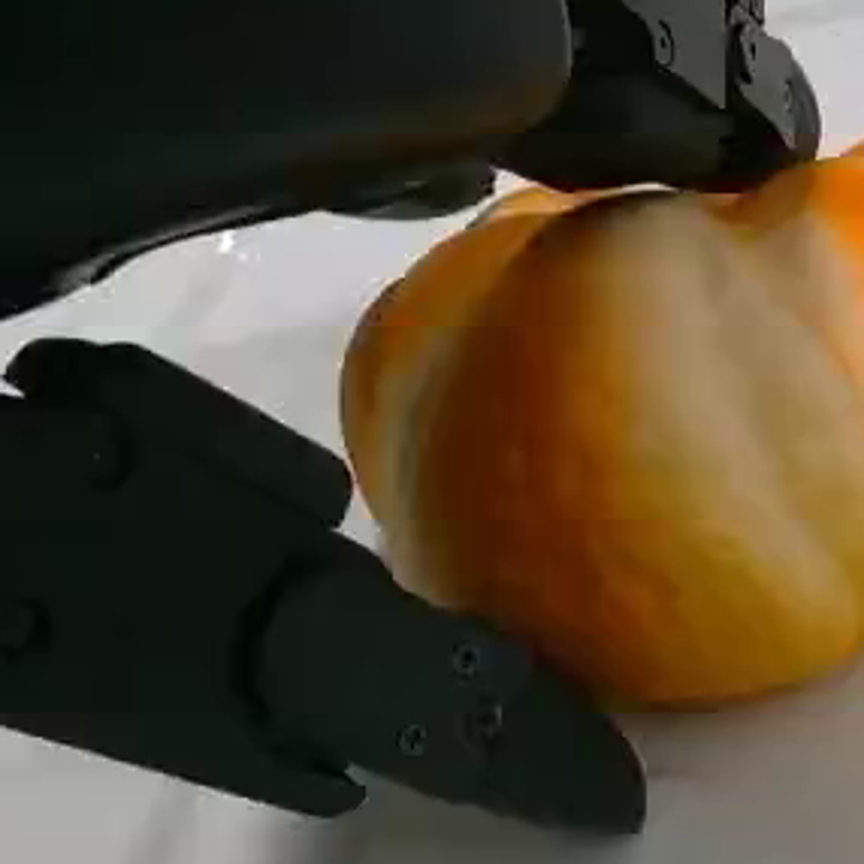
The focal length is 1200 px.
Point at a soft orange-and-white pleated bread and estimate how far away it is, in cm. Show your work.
Location: (678, 436)
Edges: (720, 198), (794, 682)
Size in the image = sqrt((794 - 720)**2 + (682 - 198)**2) = 490 px
Actual size ~ 5.6 cm
Distance = focal length * actual size / size in the image = 1200 * 5.6 / 490 = 13.7 cm
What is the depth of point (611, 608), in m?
0.13
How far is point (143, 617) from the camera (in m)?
0.09
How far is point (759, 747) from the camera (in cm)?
13.9
